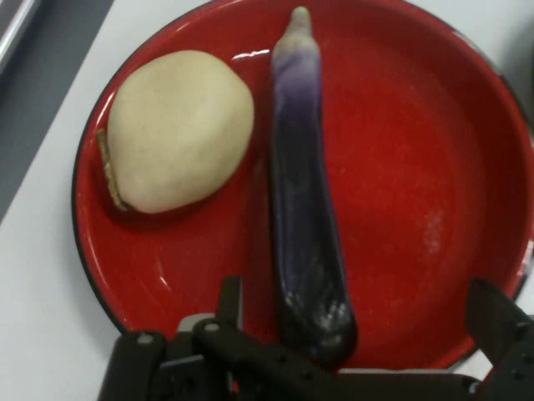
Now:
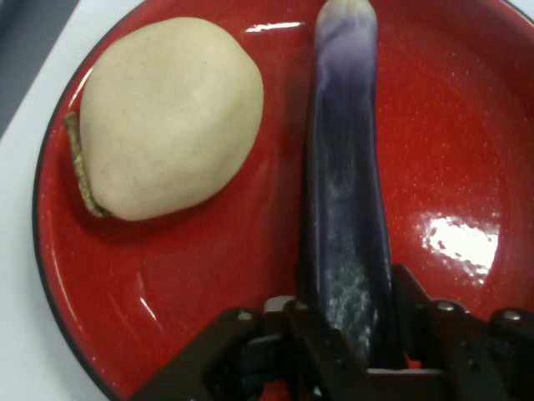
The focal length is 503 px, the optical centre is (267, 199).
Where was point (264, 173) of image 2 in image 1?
[257, 172]
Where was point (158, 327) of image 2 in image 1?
[173, 298]
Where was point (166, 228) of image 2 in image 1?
[178, 219]
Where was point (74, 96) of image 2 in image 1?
[101, 115]
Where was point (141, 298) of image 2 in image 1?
[160, 276]
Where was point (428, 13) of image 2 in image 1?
[390, 36]
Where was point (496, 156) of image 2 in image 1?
[446, 154]
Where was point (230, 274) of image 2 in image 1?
[230, 254]
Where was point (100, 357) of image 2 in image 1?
[129, 318]
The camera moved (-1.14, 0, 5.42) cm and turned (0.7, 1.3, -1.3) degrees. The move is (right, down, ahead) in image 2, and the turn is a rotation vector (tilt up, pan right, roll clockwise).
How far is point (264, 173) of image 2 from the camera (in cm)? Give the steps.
Same point in image 1: (257, 172)
Lens distortion: small
Corrected for the turn = (257, 172) rotated by (-0.7, -1.3, 1.3) degrees = (246, 178)
Parallax in x = 246 - 264 = -18 px
Pixels from centre = 246 - 267 = -21 px
Depth = (focal length · move right - pixels from centre · move ahead) / parallax = (503 · (-1.14) - (-21) · 5.42) / (-18) = (-573.42 - (-113.82)) / (-18) = -459.6 / (-18) = 25.5 cm
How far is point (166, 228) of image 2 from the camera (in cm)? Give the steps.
Same point in image 1: (178, 219)
Lens distortion: small
Corrected for the turn = (178, 219) rotated by (-0.7, -1.3, 1.3) degrees = (166, 223)
Parallax in y = 223 - 228 = -5 px, too small to triangulate
Estimated depth ≈ 23.8 cm
